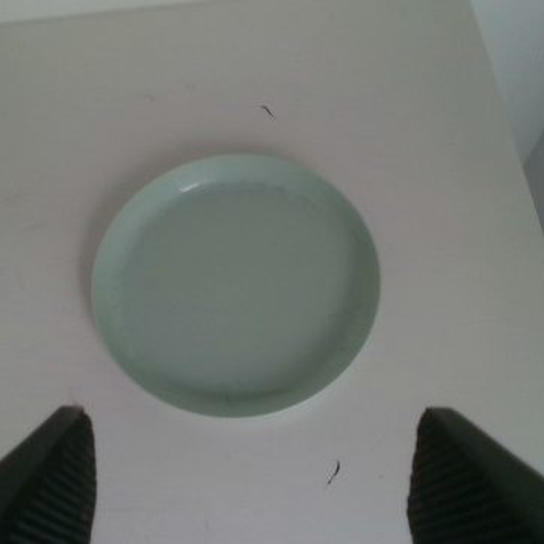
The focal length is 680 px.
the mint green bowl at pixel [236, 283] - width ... 7.4 inches
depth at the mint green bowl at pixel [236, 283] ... 18.2 inches
